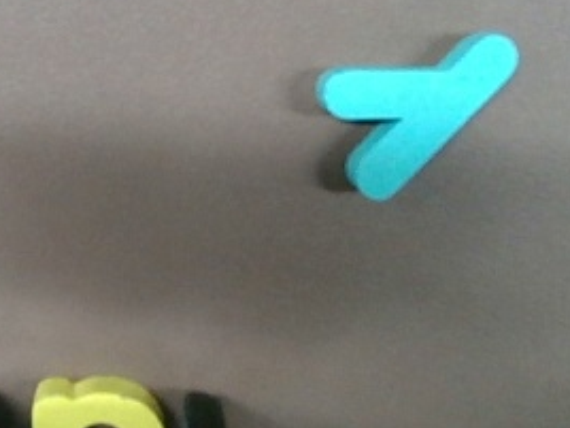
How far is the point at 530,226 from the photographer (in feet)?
0.531

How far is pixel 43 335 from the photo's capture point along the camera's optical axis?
152 mm

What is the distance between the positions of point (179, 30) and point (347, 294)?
58mm

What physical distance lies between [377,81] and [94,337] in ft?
0.228

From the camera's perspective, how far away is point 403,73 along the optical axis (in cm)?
14.3

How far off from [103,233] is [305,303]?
0.131 ft

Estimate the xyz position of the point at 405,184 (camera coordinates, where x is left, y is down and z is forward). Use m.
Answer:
(-0.021, -0.006, 0.156)

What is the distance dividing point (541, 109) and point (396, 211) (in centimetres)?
3.1

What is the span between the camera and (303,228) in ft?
0.508

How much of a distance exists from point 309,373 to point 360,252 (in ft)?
0.084

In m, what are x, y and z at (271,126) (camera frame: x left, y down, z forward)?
(0.003, -0.016, 0.149)

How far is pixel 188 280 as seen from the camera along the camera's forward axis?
0.154 meters

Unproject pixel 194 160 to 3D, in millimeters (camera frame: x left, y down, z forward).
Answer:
(16, -10, 148)

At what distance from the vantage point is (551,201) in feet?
0.529

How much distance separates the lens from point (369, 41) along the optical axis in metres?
0.148

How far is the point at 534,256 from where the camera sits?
0.163m

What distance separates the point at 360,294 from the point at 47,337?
0.059m

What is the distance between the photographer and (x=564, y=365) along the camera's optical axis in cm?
17.0
